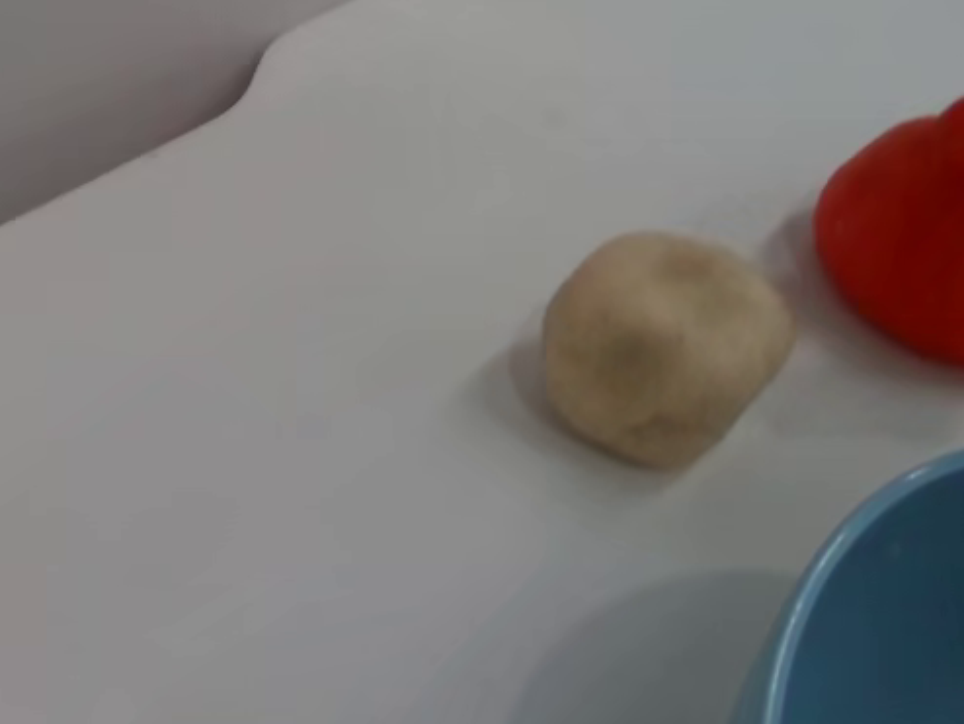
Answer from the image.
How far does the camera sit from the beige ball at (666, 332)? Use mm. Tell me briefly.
The depth of the beige ball at (666, 332) is 287 mm.
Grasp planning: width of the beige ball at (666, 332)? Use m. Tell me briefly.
The beige ball at (666, 332) has a width of 0.053 m.
